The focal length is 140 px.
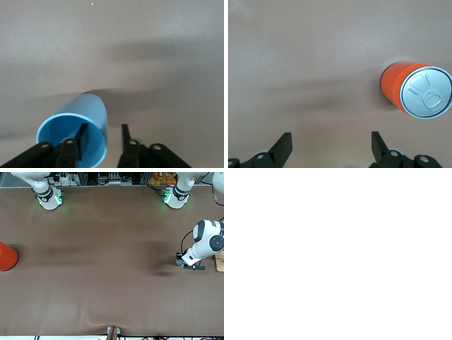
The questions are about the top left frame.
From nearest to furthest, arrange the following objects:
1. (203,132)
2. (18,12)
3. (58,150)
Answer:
(58,150), (18,12), (203,132)

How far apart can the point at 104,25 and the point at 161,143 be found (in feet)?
0.820

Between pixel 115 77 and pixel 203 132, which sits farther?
pixel 203 132

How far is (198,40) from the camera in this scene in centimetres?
22.4

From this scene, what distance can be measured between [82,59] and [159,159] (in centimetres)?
18.3

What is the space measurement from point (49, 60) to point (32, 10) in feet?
0.253

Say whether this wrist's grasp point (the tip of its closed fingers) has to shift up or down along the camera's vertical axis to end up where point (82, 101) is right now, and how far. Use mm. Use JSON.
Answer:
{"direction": "up", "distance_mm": 41}

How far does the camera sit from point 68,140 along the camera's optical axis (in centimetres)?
12.3

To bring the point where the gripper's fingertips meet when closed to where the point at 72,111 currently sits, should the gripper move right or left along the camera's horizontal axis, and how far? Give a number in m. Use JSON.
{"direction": "left", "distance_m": 0.033}

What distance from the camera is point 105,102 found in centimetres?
25.0

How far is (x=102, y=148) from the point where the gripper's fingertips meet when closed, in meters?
0.016

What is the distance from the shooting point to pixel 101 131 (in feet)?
0.460

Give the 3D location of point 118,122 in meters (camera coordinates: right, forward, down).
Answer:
(0.010, 0.262, 0.071)

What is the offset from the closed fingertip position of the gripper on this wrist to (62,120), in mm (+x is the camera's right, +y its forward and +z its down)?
(-62, 31, -12)

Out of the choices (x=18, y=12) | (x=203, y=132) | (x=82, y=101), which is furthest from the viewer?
(x=203, y=132)

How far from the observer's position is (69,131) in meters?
0.203

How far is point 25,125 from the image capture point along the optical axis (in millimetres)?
259

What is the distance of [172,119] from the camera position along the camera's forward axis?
26.4 centimetres

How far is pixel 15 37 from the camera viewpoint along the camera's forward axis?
0.215 m

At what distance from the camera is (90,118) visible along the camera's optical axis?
0.140 meters

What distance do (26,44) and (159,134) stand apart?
0.953 ft

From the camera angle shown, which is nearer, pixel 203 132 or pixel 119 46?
pixel 119 46

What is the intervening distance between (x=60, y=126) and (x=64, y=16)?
16.4 centimetres

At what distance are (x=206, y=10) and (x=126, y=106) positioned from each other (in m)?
0.203

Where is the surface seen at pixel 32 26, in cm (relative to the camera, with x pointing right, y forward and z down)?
(-12.6, 21.1, -9.3)

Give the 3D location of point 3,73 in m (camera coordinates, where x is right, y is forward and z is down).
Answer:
(-0.187, 0.230, -0.021)

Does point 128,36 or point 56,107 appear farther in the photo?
point 56,107
